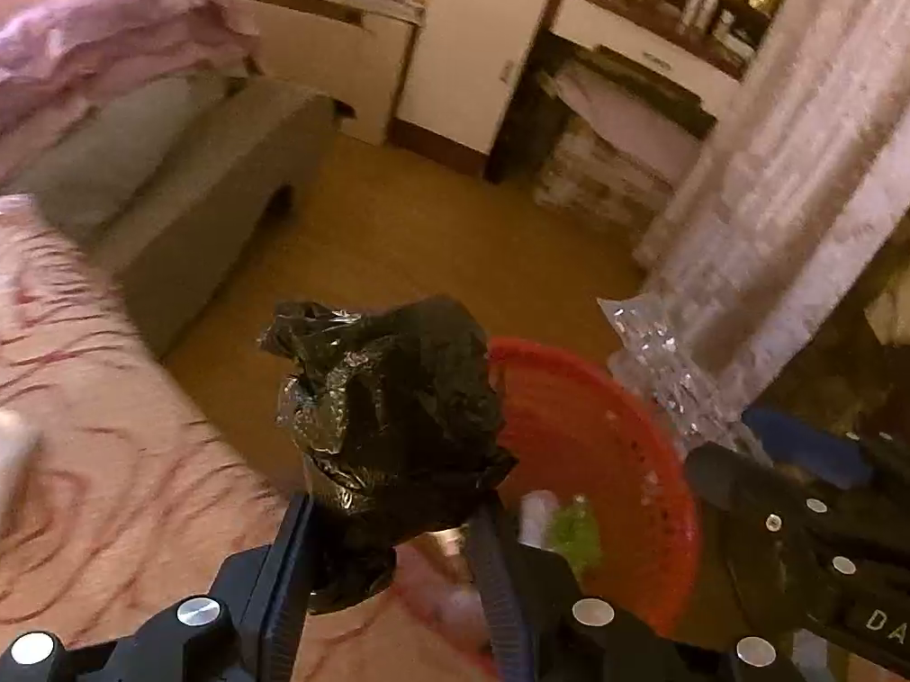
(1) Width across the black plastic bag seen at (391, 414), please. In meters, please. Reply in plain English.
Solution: The black plastic bag seen at (391, 414) measures 0.040 meters across.
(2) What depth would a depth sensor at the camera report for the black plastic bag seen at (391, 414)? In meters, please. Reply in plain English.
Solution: The distance between the lens and the black plastic bag seen at (391, 414) is 0.101 meters.
